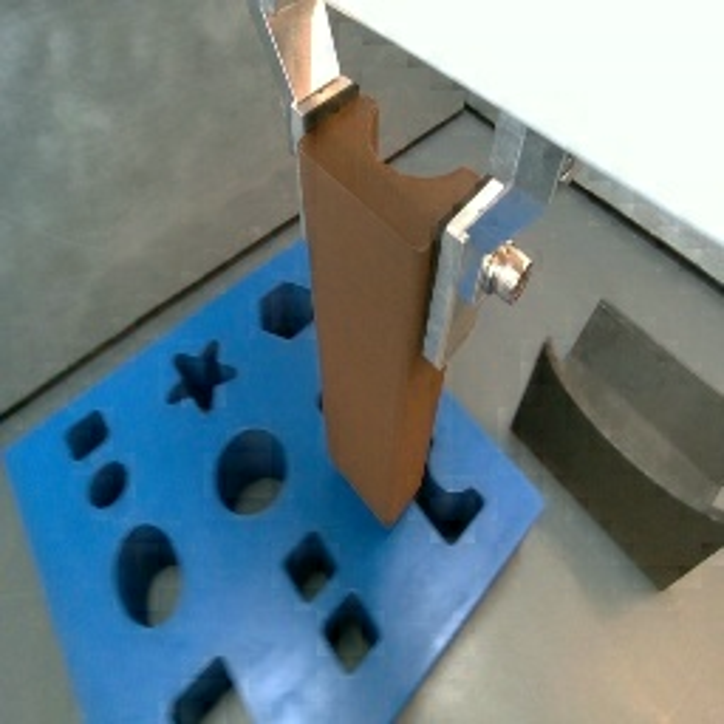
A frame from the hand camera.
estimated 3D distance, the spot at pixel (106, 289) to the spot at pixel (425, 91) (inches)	14.5
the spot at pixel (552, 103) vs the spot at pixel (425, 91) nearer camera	spot at pixel (552, 103)
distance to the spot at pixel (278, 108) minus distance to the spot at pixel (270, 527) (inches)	6.8
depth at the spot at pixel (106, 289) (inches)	14.0
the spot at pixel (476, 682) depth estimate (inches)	9.9
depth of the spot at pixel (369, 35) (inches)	17.2
